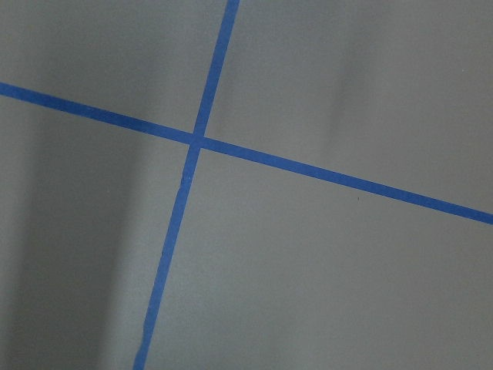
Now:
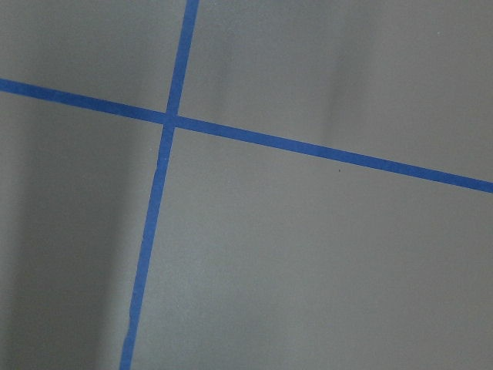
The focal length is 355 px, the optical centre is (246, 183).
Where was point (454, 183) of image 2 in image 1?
[467, 216]
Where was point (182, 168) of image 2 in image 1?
[204, 188]
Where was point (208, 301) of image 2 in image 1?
[221, 319]
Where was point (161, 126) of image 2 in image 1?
[187, 145]
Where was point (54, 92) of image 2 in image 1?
[84, 108]
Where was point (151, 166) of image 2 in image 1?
[174, 185]
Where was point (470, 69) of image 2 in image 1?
[490, 106]
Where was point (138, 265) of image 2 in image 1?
[155, 280]
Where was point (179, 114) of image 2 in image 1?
[205, 135]
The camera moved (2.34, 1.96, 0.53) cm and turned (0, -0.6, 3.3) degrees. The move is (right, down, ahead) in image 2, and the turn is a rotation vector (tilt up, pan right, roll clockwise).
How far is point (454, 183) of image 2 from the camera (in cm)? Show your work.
Same point in image 1: (467, 216)
Lens distortion: small
Corrected for the turn = (467, 216) rotated by (0, 0.6, -3.3) degrees = (474, 203)
Parallax in x = 474 - 454 = 20 px
Pixels from centre = 474 - 246 = 228 px
Depth = (focal length × move right - pixels from centre × move ahead) / parallax = (355 × 2.34 - 228 × 0.53) / 20 = (830.7 - 120.84) / 20 = 709.86 / 20 = 35.5 cm
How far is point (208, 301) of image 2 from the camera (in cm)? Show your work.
Same point in image 1: (221, 319)
Lens distortion: small
Corrected for the turn = (221, 319) rotated by (0, 0.6, -3.3) degrees = (233, 320)
Parallax in x = 233 - 208 = 25 px
Pixels from centre = 233 - 246 = -13 px
Depth = (focal length × move right - pixels from centre × move ahead) / parallax = (355 × 2.34 - (-13) × 0.53) / 25 = (830.7 - (-6.89)) / 25 = 837.59 / 25 = 33.5 cm
